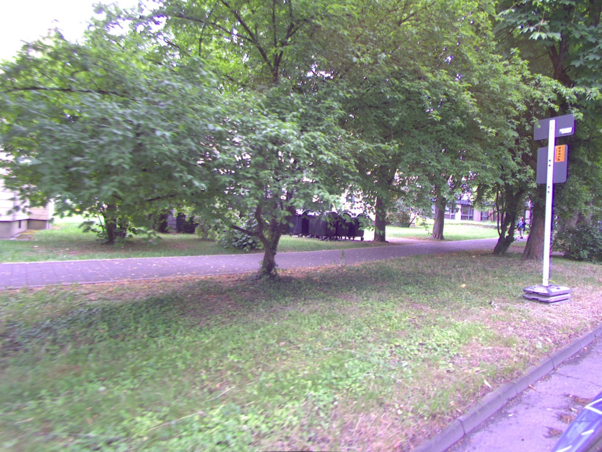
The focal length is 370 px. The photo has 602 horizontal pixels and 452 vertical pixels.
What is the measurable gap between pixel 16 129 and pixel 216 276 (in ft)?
14.9

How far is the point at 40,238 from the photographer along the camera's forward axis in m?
13.0

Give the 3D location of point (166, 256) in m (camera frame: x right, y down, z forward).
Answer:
(-3.36, 0.74, 9.35)

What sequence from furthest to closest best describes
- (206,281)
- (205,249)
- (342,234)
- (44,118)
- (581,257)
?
1. (342,234)
2. (581,257)
3. (205,249)
4. (206,281)
5. (44,118)

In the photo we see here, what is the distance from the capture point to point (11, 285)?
548 centimetres

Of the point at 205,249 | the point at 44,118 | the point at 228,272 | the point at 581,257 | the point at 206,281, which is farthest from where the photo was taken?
the point at 581,257

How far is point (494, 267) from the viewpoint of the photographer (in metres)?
9.54

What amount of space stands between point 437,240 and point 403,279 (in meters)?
14.8

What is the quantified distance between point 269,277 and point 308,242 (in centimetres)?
826

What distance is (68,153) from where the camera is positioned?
2895 mm

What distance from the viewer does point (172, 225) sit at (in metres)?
5.92

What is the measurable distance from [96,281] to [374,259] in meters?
6.80

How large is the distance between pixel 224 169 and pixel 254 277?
12.0 ft

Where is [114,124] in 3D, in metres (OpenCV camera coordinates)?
(-1.28, -0.67, 2.55)

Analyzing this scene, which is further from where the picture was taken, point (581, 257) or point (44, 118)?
point (581, 257)

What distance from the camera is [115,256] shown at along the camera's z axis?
909 centimetres

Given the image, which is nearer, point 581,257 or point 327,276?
point 327,276

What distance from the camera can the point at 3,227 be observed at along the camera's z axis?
12783 millimetres

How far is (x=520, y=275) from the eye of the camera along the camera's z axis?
865 cm

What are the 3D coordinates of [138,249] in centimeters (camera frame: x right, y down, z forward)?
(-487, 69, 1117)

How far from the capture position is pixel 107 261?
8.18 meters

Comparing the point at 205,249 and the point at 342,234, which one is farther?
the point at 342,234

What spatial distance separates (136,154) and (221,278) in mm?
4467
